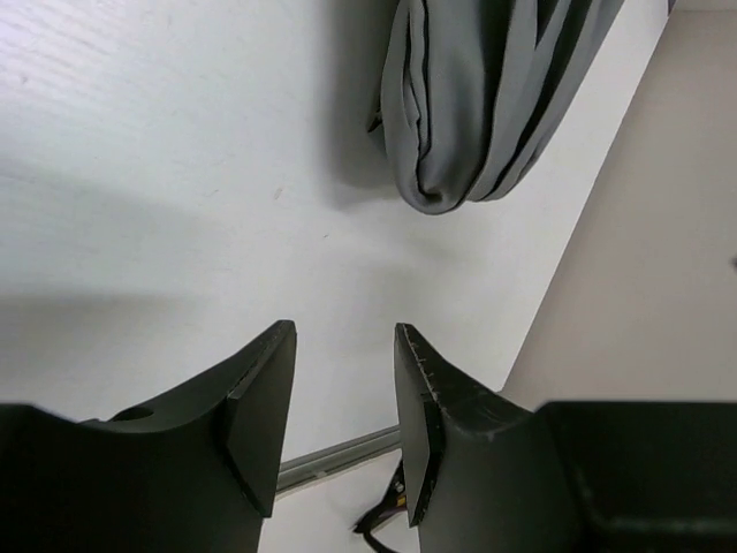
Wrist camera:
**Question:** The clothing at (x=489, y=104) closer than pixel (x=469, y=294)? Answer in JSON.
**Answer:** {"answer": true}

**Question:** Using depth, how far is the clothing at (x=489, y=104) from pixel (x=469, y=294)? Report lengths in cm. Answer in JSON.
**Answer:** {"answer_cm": 31.1}

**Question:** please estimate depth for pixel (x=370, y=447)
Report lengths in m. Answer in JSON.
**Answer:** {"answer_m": 0.472}

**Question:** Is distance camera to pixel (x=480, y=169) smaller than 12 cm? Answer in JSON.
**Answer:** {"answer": false}

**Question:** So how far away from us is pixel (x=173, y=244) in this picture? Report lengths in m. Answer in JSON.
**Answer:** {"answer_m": 0.213}

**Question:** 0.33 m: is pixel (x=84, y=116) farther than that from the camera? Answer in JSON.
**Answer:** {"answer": false}

